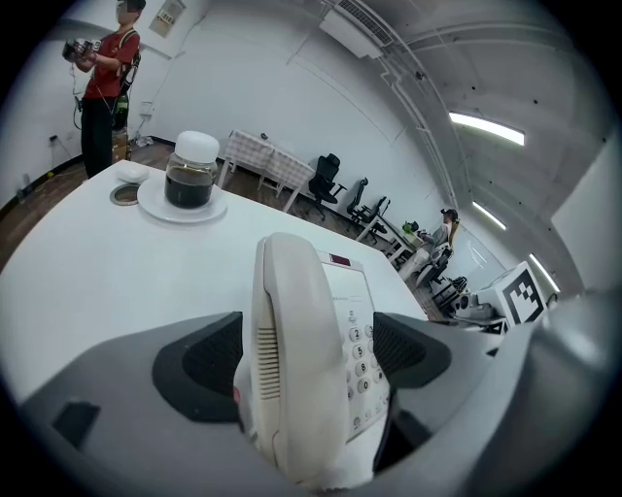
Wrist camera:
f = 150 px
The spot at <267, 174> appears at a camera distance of 102.0 inches.
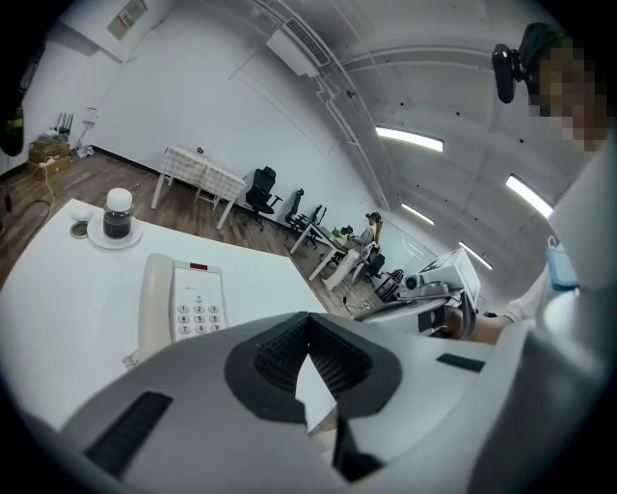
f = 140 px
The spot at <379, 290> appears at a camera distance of 194.1 inches.
